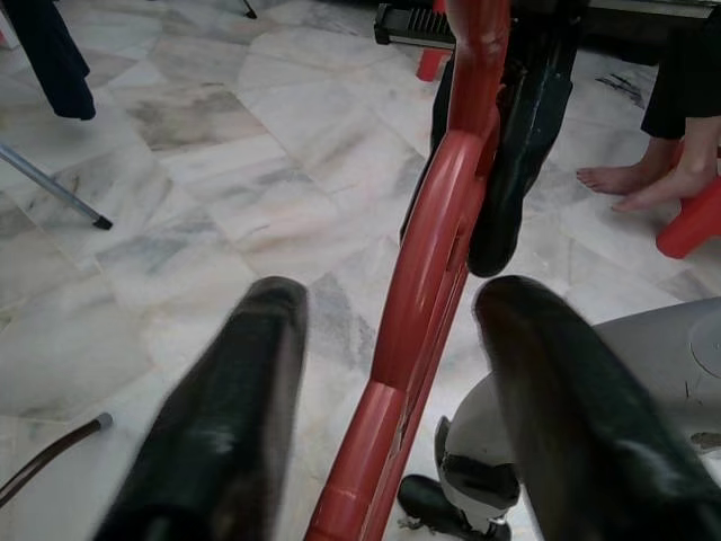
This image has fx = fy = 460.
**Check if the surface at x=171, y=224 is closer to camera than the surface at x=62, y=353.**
No

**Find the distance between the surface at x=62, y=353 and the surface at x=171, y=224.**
14.2in

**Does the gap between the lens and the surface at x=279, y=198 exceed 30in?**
Yes

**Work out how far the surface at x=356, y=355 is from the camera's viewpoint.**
36.0in

